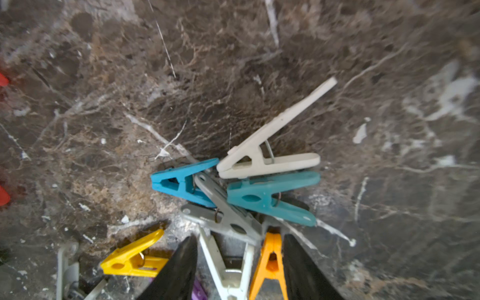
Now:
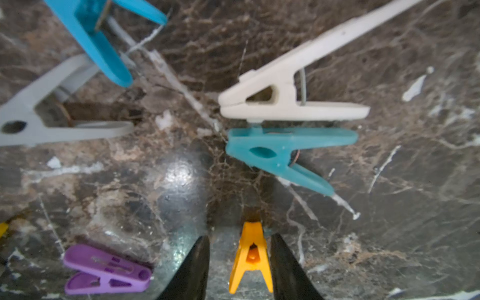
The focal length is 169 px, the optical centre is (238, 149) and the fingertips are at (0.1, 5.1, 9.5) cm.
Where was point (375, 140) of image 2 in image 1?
[344, 175]
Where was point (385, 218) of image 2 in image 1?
[383, 243]
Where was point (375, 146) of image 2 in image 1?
[346, 180]
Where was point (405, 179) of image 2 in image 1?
[386, 204]
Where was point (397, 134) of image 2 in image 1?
[361, 168]
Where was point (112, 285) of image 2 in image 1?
out of view
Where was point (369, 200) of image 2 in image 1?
[359, 227]
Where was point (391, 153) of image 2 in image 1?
[362, 184]
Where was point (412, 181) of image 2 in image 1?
[395, 206]
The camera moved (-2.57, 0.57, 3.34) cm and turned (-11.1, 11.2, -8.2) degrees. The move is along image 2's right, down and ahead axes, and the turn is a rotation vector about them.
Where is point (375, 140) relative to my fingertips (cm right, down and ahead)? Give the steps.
In image 1: (344, 175)
Lens distortion: small
With the camera's turn undone = (344, 175) rotated by (11.1, -11.2, 8.2) degrees = (299, 152)
Parallax in x = 299 − 375 = -76 px
Pixels from centre = 299 − 238 = 61 px
Depth = (focal length × move right − pixels from centre × move ahead) ÷ parallax = (169 × (-2.57) − 61 × 3.34) ÷ (-76) = (-434.33 − 203.74) ÷ (-76) = -638.07 ÷ (-76) = 8.4 cm
Right of the camera = (x − centre x) × depth ÷ focal length = (375 − 238) × 8.4 ÷ 169 = 6.8 cm
Down from the camera = (y − centre y) × depth ÷ focal length = (140 − 149) × 8.4 ÷ 169 = -0.4 cm
From the fingertips = (right, down, depth) − fingertips = (6.8, -0.4, 8.4) − (0.1, 5.1, 9.5) = (6.7, -5.5, -1.1) cm
Between the fingers? no
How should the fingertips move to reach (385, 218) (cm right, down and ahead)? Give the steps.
In image 1: (383, 243)
Lens distortion: small
With the camera's turn undone = (383, 243) rotated by (11.1, -11.2, 8.2) degrees = (315, 209)
Parallax in x = 315 − 385 = -70 px
Pixels from centre = 315 − 238 = 77 px
Depth = (focal length × move right − pixels from centre × move ahead) ÷ parallax = (169 × (-2.57) − 77 × 3.34) ÷ (-70) = (-434.33 − 257.18) ÷ (-70) = -691.51 ÷ (-70) = 9.9 cm
Right of the camera ≈ 8.6 cm
Down from the camera ≈ 3.8 cm
From the fingertips = (right, down, depth) − fingertips = (8.6, 3.8, 9.9) − (0.1, 5.1, 9.5) = (8.5, -1.3, 0.4) cm
Between the fingers? no
